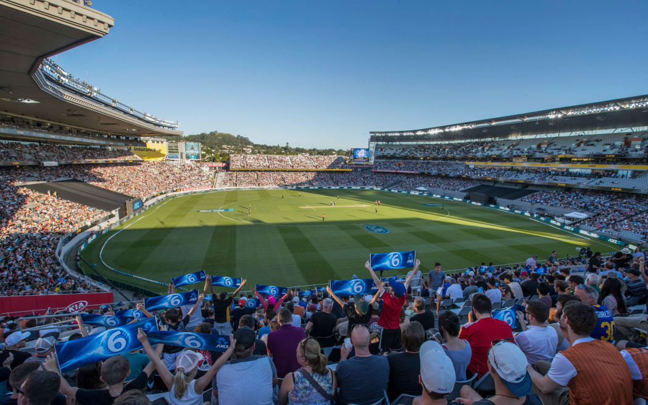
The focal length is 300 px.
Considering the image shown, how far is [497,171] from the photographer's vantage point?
62.8m

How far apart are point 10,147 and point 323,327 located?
49.9 meters

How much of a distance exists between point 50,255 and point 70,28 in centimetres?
1559

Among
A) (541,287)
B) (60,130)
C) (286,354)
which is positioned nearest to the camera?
(286,354)

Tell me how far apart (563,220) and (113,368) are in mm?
47769

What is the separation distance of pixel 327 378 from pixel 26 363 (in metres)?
3.47

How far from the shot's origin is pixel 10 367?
487 centimetres

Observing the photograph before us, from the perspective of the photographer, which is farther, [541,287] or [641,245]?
[641,245]

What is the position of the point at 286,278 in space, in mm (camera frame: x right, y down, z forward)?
(-2483, 5027, 19812)

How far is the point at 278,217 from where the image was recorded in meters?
38.5

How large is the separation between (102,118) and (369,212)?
1493 inches

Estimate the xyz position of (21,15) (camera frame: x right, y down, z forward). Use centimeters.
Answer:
(-1173, -725, 1157)

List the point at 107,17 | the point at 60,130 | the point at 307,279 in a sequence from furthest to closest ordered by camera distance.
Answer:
1. the point at 60,130
2. the point at 307,279
3. the point at 107,17

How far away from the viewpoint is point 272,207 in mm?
46375

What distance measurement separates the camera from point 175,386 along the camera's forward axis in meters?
3.31

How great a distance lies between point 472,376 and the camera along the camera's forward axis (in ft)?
14.3

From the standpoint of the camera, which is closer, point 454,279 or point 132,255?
point 454,279

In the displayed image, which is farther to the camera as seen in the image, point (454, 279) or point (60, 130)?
point (60, 130)

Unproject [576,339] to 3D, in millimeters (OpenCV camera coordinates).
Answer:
(2823, 1537, 3336)

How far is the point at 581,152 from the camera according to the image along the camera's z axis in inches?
2002

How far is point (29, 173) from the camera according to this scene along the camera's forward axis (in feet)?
123

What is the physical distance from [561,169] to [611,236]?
25430 mm

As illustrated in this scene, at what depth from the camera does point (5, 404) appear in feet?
11.1
